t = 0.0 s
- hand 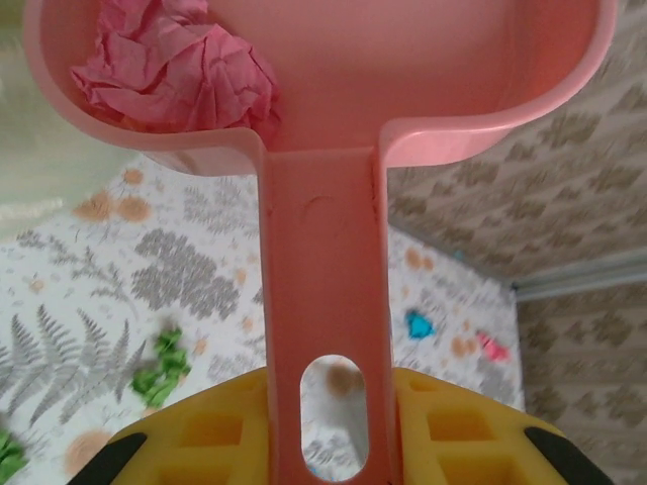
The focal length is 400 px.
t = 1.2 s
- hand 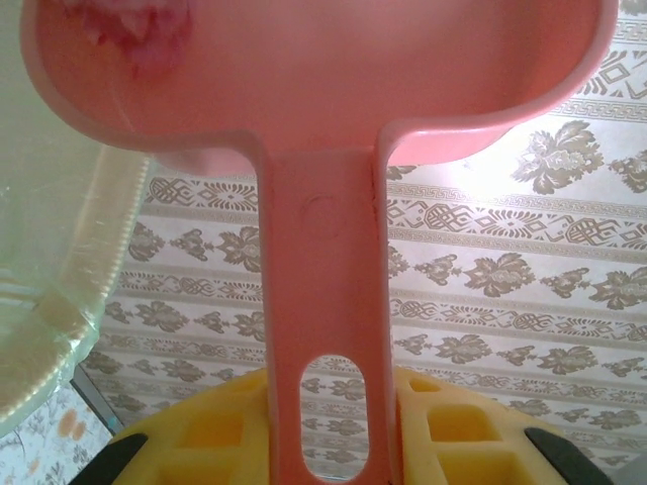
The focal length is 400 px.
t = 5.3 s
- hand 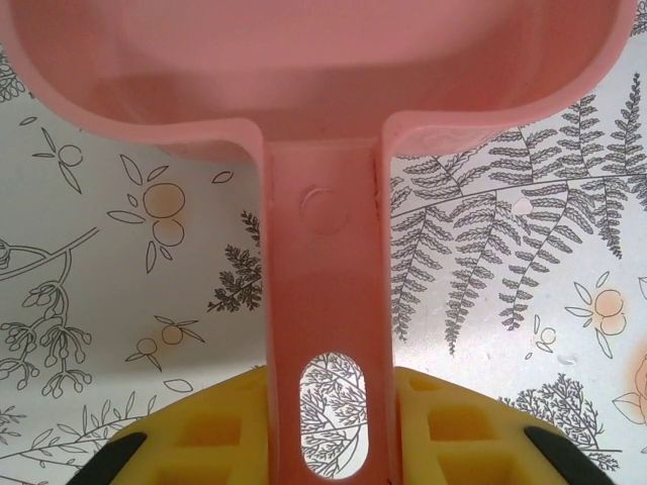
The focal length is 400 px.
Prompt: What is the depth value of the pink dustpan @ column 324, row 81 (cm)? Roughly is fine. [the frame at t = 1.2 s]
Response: 11 centimeters

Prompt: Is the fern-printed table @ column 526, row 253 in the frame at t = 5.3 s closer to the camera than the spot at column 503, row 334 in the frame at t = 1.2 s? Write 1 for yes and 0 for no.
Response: 1

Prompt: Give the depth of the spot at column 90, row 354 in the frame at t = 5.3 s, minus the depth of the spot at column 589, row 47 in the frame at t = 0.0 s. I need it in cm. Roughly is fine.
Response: 4 centimeters

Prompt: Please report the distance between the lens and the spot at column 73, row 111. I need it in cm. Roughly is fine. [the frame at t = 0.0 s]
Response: 8 centimeters

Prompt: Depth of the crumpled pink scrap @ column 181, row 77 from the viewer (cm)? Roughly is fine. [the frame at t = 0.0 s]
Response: 11 centimeters

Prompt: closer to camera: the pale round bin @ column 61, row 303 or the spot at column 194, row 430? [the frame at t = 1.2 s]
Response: the spot at column 194, row 430

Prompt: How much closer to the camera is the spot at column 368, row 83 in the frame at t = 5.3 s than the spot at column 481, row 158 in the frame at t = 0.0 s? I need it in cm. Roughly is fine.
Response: 45 centimeters

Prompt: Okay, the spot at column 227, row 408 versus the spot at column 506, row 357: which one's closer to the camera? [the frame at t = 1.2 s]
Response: the spot at column 227, row 408

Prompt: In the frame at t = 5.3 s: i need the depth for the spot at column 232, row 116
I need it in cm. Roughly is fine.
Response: 11 centimeters

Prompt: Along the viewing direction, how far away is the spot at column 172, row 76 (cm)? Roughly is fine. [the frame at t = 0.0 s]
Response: 11 centimeters

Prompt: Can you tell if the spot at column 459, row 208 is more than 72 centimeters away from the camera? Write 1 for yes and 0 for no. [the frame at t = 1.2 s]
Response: 0

